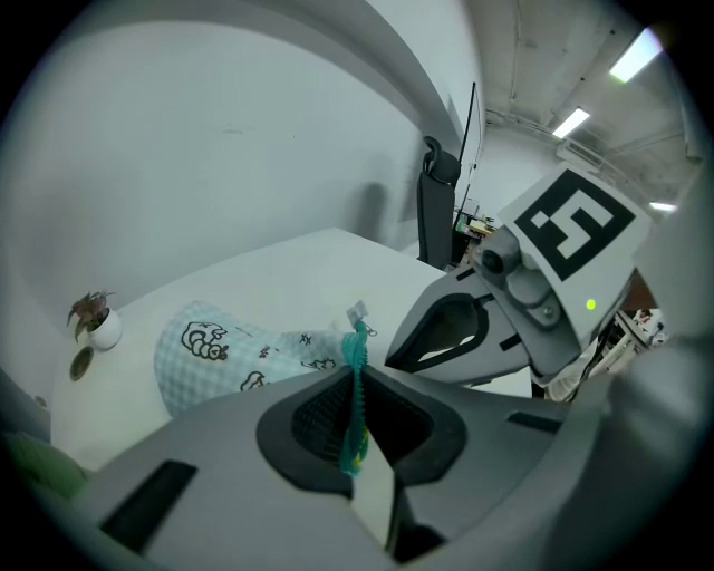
nearer to lens (pixel (314, 279) / pixel (486, 361)): Pixel (486, 361)
more remote of pixel (350, 136) and pixel (460, 294): Pixel (350, 136)
front-most of pixel (435, 349), pixel (468, 163): Pixel (435, 349)
point-to-point distance pixel (486, 361)–pixel (314, 279): 28.9 cm
real distance pixel (238, 274) to pixel (468, 163): 182.0 cm
pixel (238, 274) depth (from camera): 29.7 cm
